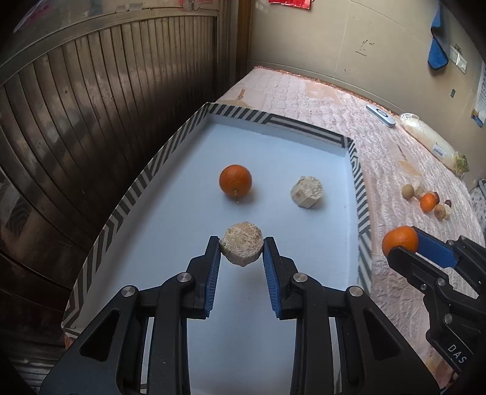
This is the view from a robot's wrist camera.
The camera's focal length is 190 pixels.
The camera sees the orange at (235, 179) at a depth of 17.4 cm.
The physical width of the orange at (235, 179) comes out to 3.1 cm.
